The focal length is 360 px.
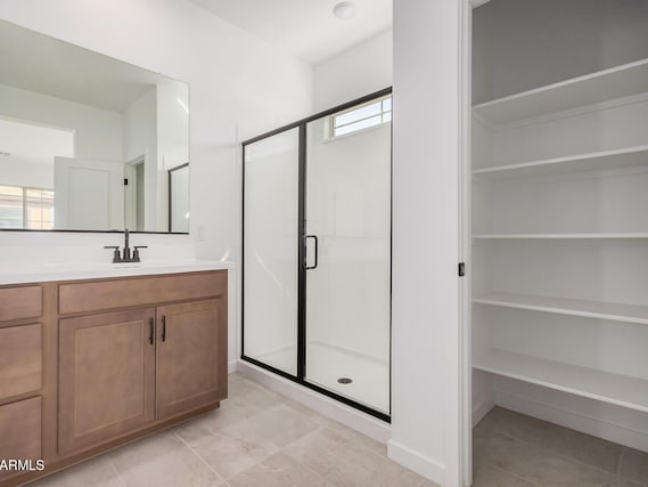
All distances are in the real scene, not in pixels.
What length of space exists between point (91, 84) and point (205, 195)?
0.96 meters

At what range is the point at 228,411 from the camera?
2236mm

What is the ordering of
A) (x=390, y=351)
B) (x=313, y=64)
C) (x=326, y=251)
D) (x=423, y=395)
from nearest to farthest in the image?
(x=423, y=395) → (x=390, y=351) → (x=326, y=251) → (x=313, y=64)

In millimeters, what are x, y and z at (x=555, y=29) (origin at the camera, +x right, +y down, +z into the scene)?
(1381, -1279, 2121)

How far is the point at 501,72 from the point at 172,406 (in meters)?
2.87

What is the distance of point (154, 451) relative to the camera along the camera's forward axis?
1.81 metres

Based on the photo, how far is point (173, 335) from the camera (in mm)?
1939

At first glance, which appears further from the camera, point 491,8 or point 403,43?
point 491,8

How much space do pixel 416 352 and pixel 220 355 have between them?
117cm

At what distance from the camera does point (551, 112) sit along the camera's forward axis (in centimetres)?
206

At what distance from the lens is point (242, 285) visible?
9.69ft

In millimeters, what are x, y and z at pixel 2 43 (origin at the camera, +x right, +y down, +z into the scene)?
(-1703, -1057, 1917)

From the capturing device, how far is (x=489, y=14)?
2.29 meters

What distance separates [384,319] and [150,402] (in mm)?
1359

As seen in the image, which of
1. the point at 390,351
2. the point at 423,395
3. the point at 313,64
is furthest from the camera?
the point at 313,64

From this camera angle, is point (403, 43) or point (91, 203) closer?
point (403, 43)

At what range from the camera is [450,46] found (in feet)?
5.02

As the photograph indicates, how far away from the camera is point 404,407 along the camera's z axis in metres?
1.71

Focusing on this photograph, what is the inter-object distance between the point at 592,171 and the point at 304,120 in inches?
68.9

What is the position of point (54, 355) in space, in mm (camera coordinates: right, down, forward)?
(-1159, 479, 1549)

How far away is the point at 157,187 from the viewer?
8.14 feet

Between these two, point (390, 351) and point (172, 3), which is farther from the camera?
point (172, 3)

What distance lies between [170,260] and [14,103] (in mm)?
1199
